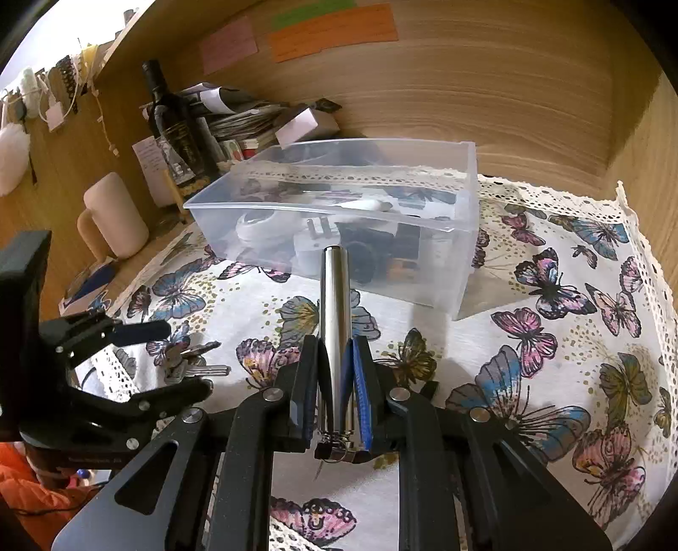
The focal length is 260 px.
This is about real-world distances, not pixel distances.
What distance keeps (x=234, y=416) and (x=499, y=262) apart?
219 millimetres

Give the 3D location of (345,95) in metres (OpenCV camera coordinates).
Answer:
(0.020, -0.284, 0.327)

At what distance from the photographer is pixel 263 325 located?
195 mm

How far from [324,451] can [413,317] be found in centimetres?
11.2

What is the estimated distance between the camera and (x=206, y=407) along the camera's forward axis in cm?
15.1

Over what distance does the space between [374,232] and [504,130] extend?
0.295m

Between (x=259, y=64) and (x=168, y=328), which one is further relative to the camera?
(x=259, y=64)

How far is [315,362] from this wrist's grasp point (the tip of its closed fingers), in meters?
0.032

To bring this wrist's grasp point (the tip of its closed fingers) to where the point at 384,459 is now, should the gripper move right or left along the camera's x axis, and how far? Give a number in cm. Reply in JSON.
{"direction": "right", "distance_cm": 2.6}

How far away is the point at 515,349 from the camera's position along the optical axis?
137 mm

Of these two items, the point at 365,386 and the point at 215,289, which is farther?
the point at 215,289

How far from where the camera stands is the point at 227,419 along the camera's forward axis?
0.070m

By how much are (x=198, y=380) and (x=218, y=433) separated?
3.78 inches

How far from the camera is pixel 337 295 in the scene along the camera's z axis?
127 millimetres

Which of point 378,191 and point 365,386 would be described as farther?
point 378,191

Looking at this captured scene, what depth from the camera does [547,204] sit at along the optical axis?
0.222 m

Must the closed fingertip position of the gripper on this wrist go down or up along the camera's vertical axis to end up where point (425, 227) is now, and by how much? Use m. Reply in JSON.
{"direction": "up", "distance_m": 0.065}

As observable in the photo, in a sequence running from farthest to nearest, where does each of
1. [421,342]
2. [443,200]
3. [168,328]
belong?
[443,200]
[168,328]
[421,342]

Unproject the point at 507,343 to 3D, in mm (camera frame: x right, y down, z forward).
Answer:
(115, 41, 142)

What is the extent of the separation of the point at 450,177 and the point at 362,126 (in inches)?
6.70

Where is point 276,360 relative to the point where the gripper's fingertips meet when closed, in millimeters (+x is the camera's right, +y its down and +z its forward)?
(-39, 18, 41)

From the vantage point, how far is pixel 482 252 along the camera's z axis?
20.3 centimetres

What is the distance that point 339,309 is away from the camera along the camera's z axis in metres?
0.122

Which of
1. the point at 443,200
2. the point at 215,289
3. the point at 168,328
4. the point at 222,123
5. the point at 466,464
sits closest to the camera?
the point at 466,464

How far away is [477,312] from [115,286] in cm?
47.5

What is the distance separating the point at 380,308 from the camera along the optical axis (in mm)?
185

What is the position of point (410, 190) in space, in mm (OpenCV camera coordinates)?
(95, -109, 294)
